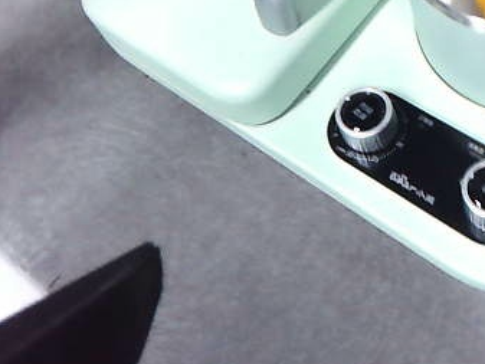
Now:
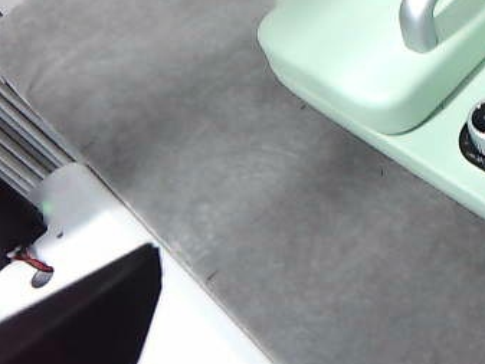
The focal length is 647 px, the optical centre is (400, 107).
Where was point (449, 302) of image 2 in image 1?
[322, 299]
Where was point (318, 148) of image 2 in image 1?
[169, 126]
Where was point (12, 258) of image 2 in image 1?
out of view
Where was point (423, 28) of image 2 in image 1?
[282, 7]
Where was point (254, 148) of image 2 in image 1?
[92, 126]
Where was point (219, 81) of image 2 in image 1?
[42, 40]
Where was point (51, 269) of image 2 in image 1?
out of view
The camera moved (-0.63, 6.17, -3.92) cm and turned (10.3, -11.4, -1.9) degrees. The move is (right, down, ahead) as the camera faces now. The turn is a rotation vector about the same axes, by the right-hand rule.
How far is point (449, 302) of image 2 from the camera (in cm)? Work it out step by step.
In image 1: (322, 299)
Lens distortion: small
Without the rotation = (322, 299) rotated by (-10.3, 11.4, 1.9) degrees = (442, 432)
Shift in y = 432 - 302 = 130 px
Pixels from centre = 432 - 107 = 325 px
Depth = (focal length × move down - pixels from centre × move ahead) / shift = (647 × 6.17 - 325 × (-3.92)) / 130 = (3991.99 - (-1274)) / 130 = 5265.99 / 130 = 40.5 cm
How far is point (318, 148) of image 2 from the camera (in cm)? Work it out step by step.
In image 1: (169, 126)
Lens distortion: small
Without the rotation = (169, 126) rotated by (-10.3, 11.4, 1.9) degrees = (301, 235)
Shift in y = 235 - 148 = 87 px
Pixels from centre = 235 - 107 = 128 px
Depth = (focal length × move down - pixels from centre × move ahead) / shift = (647 × 6.17 - 128 × (-3.92)) / 87 = (3991.99 - (-501.76)) / 87 = 4493.75 / 87 = 51.7 cm
